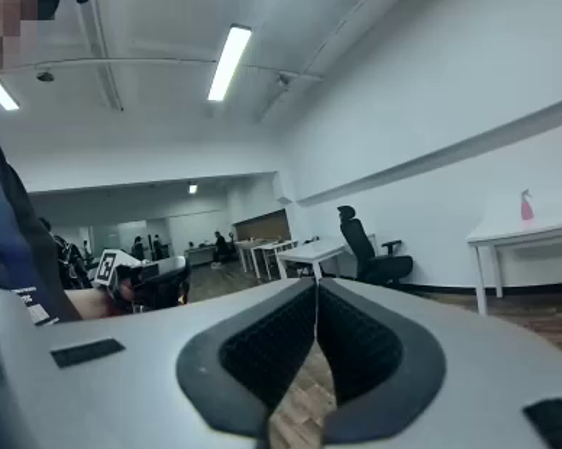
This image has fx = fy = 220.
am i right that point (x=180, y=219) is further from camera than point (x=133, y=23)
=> yes
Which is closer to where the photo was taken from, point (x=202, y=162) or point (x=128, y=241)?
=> point (x=202, y=162)
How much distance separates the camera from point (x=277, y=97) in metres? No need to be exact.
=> 3.1 m
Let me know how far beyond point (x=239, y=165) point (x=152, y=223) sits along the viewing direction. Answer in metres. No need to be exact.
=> 1.7 m
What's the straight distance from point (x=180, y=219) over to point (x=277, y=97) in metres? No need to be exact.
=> 4.1 m
